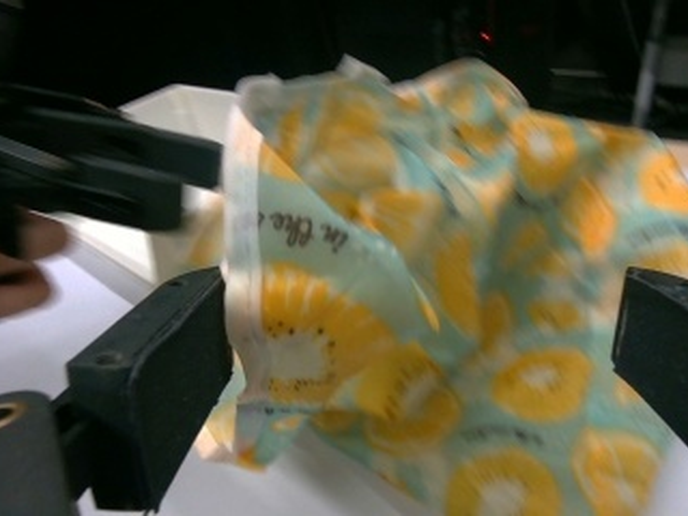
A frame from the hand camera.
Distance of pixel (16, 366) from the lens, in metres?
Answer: About 0.353 metres.
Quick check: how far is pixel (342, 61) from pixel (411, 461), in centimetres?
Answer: About 162.7 centimetres.
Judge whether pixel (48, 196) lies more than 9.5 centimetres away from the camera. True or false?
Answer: True.
